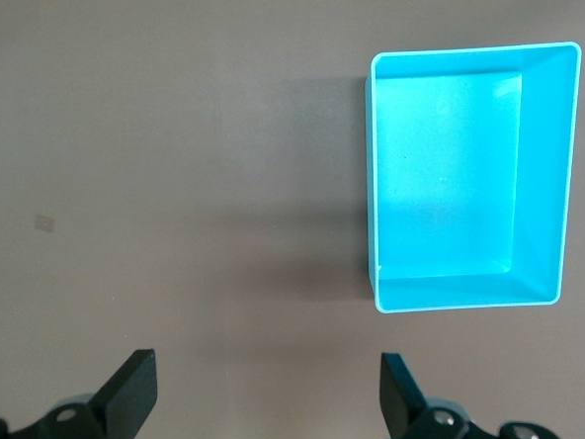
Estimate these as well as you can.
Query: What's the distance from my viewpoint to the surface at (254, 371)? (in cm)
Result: The depth is 62.7 centimetres.
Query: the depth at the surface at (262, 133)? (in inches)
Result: I'd estimate 21.9 inches.
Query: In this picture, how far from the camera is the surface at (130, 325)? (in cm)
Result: It's 61.5 centimetres away.
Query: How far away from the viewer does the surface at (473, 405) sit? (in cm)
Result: Approximately 63.1 centimetres.
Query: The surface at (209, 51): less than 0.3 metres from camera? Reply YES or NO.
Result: NO
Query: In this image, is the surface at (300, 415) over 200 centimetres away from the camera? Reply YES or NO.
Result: NO
